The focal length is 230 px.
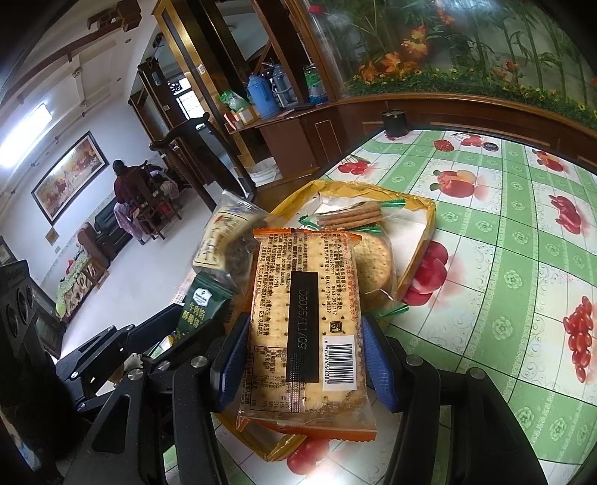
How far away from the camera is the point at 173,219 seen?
9.433 ft

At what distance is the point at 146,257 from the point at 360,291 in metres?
3.11

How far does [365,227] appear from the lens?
20.6 centimetres

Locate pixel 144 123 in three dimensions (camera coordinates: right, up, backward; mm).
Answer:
(-3153, 2623, -3129)

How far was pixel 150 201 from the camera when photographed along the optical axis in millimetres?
2374

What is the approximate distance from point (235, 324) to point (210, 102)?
2.25 metres

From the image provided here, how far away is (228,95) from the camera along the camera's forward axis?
4.754 feet

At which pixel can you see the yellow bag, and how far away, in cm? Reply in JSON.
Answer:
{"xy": [425, 239], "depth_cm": 19.8}

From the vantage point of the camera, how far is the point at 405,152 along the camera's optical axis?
392mm

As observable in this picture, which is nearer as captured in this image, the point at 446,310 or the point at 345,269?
the point at 345,269

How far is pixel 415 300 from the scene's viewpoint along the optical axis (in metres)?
0.19

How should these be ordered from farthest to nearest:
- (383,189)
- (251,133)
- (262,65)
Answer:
(251,133), (262,65), (383,189)

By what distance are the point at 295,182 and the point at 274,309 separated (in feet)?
3.38

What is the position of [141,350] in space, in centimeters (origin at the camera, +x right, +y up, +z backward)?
(-11.6, -6.7, -12.3)

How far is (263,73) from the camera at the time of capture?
1.29 metres

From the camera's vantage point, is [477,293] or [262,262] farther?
[477,293]

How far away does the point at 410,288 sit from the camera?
204 millimetres

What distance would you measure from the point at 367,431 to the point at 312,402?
0.092 ft
